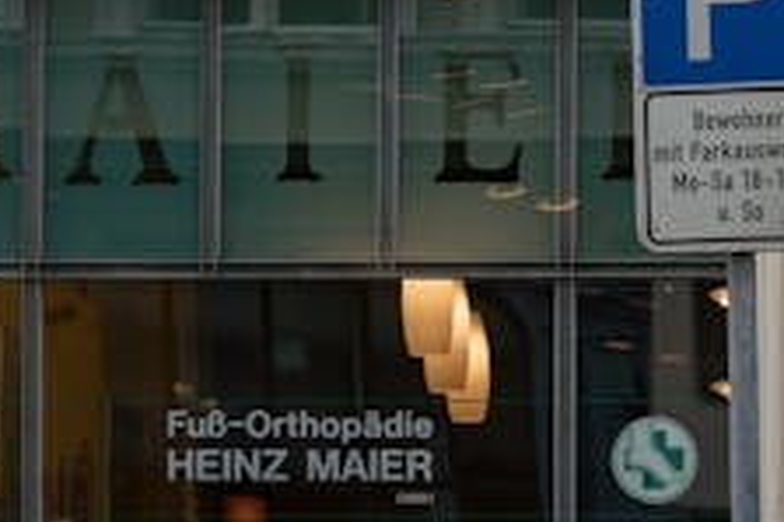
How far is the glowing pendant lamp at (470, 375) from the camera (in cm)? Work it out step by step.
Opposite edges: (475, 311), (460, 425)
Physical size ≈ 33.6 cm
Size in the image = √((475 − 460)² + (425 − 311)²) = 115 px
Focal length ≈ 3020 px
Depth = focal length × physical size / size in the image = 3020 × 33.6 / 115 = 882.4 cm
